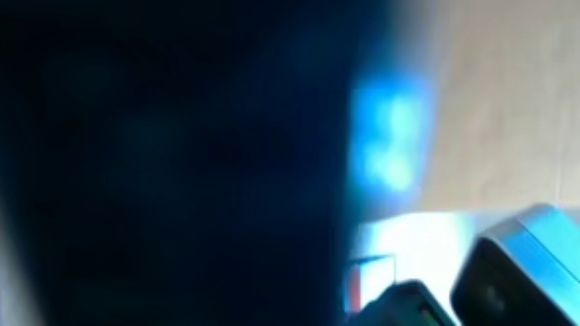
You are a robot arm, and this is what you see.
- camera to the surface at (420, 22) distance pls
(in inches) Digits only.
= 35
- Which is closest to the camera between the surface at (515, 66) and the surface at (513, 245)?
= surface at (513, 245)
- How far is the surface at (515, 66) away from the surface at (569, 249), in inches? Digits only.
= 32
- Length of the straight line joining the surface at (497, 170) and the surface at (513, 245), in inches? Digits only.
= 33
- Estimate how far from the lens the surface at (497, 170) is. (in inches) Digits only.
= 38
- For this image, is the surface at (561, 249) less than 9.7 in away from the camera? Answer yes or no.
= yes
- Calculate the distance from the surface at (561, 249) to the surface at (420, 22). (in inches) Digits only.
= 30
